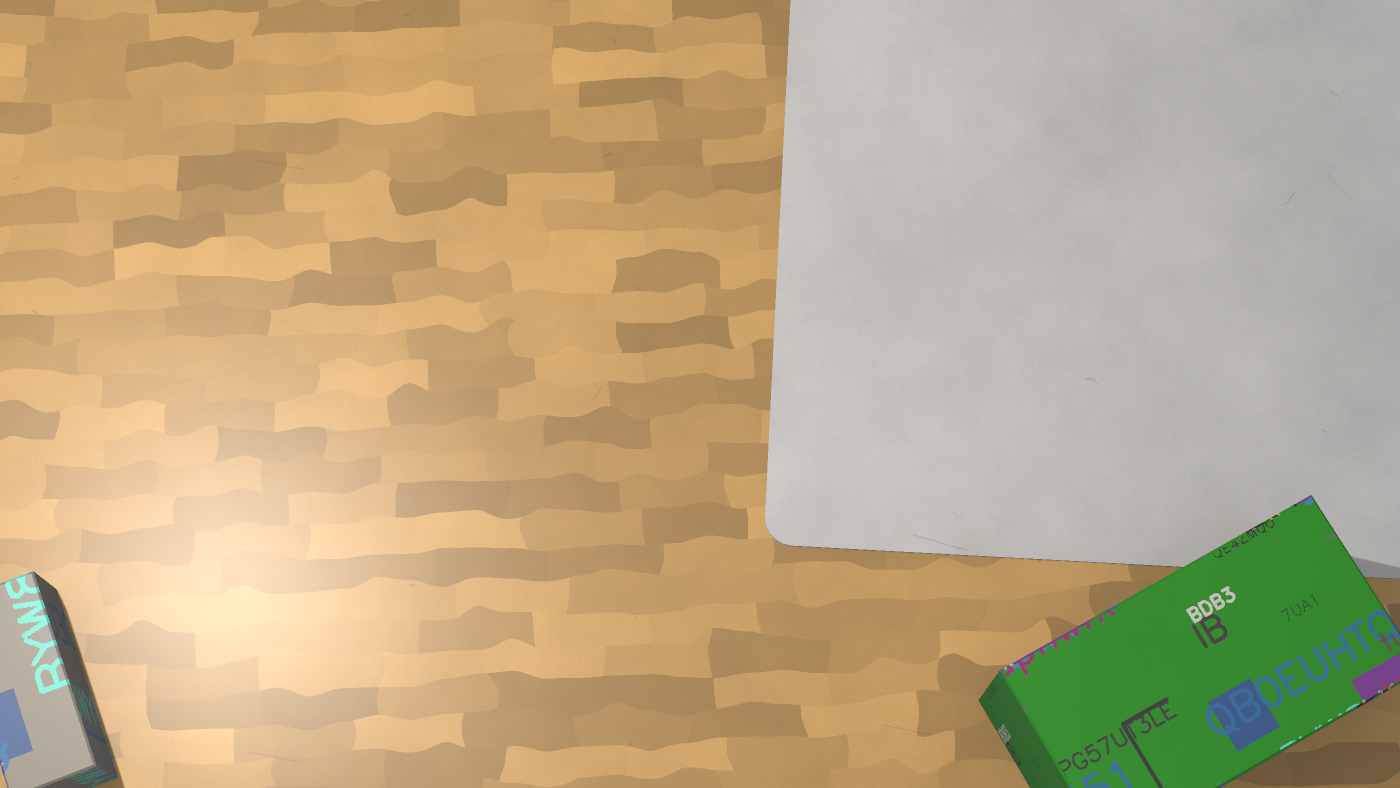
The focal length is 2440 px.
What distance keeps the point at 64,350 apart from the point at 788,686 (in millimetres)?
301

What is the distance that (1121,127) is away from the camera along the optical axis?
3.109 feet

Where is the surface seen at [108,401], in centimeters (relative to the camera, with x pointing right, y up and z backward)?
(-22.2, -0.3, -91.8)

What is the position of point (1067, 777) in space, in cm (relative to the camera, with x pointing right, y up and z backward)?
(12.2, -12.8, -81.2)

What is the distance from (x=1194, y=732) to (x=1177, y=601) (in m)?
0.04

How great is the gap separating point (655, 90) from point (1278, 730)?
0.34 meters

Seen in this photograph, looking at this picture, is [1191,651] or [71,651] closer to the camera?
[1191,651]

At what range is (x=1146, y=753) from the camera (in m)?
0.81

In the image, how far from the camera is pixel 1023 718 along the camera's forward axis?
2.708 ft

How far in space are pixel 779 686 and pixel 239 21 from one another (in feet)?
1.11

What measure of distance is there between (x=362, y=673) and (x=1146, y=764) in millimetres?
283

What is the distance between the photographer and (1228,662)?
0.82 meters

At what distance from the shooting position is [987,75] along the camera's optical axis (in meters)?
0.95

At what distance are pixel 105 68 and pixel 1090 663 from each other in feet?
1.46

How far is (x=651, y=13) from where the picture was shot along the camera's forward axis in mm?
962

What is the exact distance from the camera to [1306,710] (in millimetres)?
818

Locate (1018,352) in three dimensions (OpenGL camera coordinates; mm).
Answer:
(120, 16, -922)

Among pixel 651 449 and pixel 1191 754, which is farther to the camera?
pixel 651 449

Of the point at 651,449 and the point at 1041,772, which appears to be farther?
the point at 651,449

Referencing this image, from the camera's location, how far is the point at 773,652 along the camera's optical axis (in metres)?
0.89

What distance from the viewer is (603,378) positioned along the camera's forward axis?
0.92m
